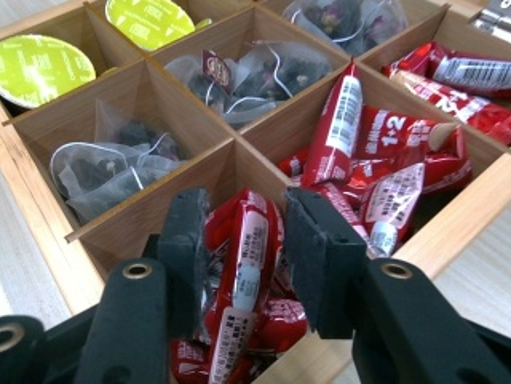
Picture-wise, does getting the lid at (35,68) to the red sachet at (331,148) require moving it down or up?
down

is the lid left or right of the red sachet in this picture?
left

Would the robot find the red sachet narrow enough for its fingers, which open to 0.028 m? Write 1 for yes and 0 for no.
1

